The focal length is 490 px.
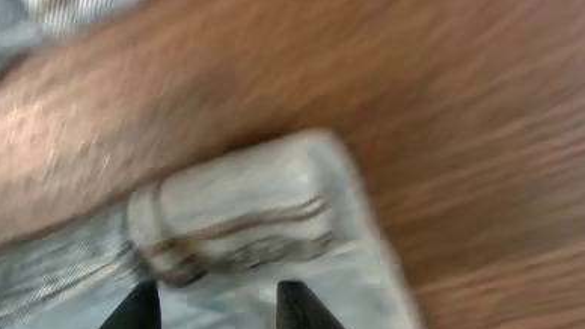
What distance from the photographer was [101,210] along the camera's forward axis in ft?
0.353

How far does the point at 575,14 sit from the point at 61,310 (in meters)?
0.125

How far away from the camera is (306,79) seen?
0.094 meters

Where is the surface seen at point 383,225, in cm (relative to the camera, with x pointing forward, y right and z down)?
(10.2, 1.8, 1.2)

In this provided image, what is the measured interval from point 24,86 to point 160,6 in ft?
0.120

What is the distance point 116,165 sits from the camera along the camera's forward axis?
104mm

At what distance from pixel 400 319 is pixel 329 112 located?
46mm

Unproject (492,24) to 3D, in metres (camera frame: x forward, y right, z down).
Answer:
(0.088, 0.035, -0.025)

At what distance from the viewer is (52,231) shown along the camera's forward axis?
111 millimetres

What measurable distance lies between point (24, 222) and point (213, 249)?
0.154 ft

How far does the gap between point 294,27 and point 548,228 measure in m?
0.061

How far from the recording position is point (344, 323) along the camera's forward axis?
10.9cm

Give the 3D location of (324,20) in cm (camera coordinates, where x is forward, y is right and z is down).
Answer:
(9.0, 0.6, -2.7)

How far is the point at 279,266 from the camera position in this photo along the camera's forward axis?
10.6 centimetres

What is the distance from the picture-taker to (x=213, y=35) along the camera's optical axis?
0.305ft

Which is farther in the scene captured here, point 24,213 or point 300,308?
point 24,213

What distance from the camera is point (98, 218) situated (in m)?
0.107

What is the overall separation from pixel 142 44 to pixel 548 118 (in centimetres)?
7.7

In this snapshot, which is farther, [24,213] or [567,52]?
[24,213]

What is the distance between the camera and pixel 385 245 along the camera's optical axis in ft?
0.339
